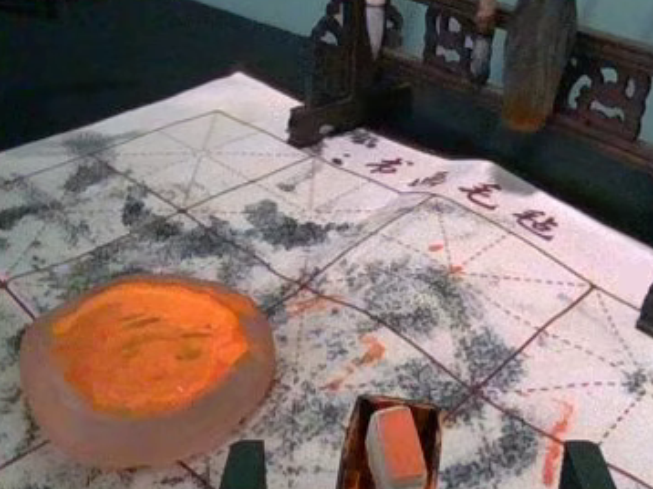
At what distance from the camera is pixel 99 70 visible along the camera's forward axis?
58.0 cm

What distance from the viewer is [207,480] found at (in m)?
0.250

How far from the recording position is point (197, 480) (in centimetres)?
25.0

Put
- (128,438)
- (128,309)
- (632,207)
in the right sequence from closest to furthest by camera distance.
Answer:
(128,438), (128,309), (632,207)

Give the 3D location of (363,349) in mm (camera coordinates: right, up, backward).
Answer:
(16, -43, -296)

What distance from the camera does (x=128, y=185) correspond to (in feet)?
1.397

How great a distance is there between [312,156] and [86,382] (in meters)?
0.226

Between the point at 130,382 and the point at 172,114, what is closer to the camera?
the point at 130,382

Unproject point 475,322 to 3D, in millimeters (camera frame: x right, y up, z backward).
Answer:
(65, -34, -310)

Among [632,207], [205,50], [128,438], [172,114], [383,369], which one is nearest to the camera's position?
[128,438]

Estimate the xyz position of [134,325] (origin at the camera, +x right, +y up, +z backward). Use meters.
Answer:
(-0.078, -0.033, -0.301)

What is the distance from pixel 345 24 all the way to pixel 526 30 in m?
0.145

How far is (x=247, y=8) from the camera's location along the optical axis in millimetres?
702

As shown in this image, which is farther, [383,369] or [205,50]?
[205,50]

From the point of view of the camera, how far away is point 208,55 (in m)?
0.610

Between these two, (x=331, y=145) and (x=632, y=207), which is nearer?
(x=632, y=207)

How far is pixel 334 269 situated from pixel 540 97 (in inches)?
5.10

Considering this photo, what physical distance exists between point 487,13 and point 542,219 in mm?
111

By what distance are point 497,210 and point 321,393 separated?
0.155 metres

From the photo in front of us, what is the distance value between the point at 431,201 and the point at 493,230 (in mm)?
41

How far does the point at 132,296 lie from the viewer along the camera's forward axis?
12.36 inches

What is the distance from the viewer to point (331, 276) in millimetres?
341

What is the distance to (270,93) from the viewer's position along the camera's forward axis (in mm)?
538
